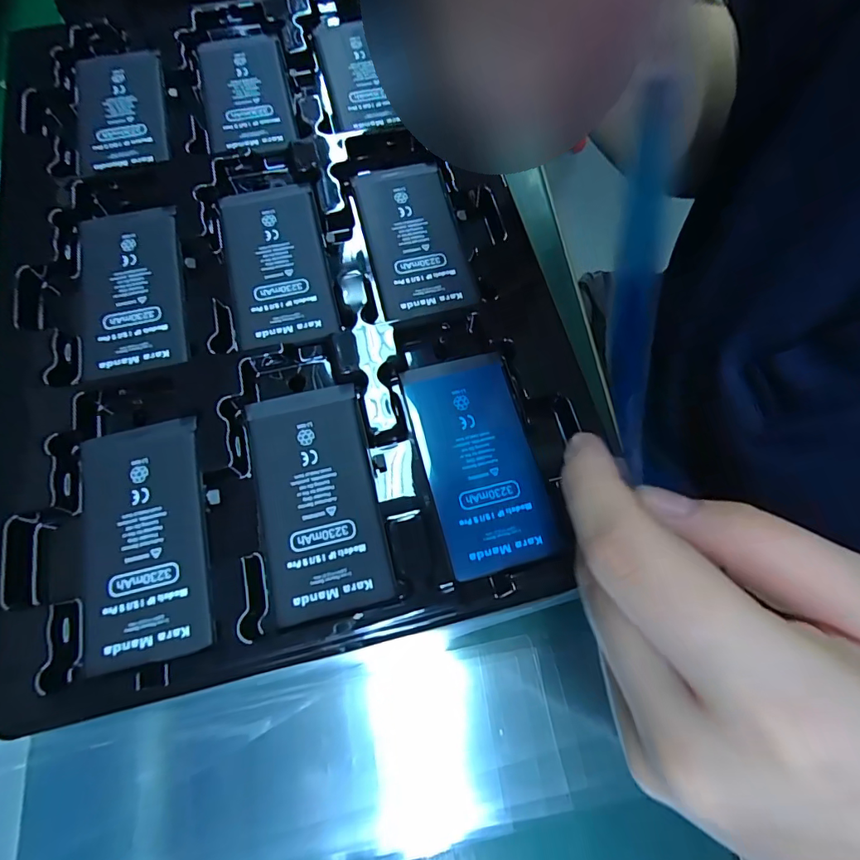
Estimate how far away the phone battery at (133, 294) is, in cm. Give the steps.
Edge pixels: (122, 214), (135, 373)
Actual size ≈ 6.9 cm
Apparent size = √((135 - 122)² + (373 - 214)²) = 160 px
Focal length ≈ 480 px
Distance from the camera = focal length × actual size / apparent size = 480 × 6.9 / 160 = 20.7 cm
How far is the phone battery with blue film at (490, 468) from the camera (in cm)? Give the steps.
Edge pixels: (452, 360), (510, 568)
Actual size ≈ 8.3 cm
Apparent size = √((510 - 452)² + (568 - 360)²) = 216 px
Distance from the camera = focal length × actual size / apparent size = 480 × 8.3 / 216 = 18.4 cm
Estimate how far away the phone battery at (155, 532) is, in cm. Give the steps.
Edge pixels: (132, 430), (150, 663)
Actual size ≈ 8.5 cm
Apparent size = √((150 - 132)² + (663 - 430)²) = 234 px
Distance from the camera = focal length × actual size / apparent size = 480 × 8.5 / 234 = 17.4 cm
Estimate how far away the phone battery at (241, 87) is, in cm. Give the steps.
Edge pixels: (244, 36), (260, 151)
Actual size ≈ 6.1 cm
Apparent size = √((260 - 244)² + (151 - 36)²) = 116 px
Distance from the camera = focal length × actual size / apparent size = 480 × 6.1 / 116 = 25.2 cm
